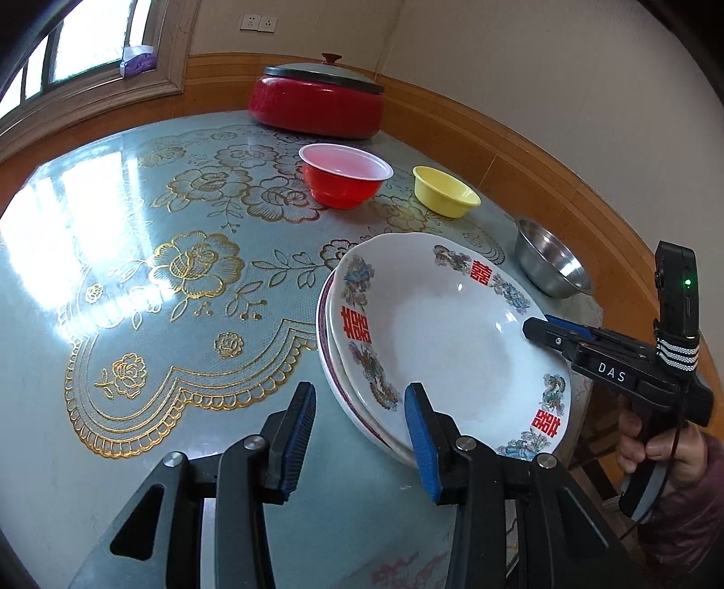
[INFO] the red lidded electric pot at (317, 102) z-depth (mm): 433
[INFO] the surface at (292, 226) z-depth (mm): 278
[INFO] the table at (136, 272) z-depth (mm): 184
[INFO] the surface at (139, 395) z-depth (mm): 132
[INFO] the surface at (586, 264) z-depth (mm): 912
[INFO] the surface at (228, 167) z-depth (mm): 331
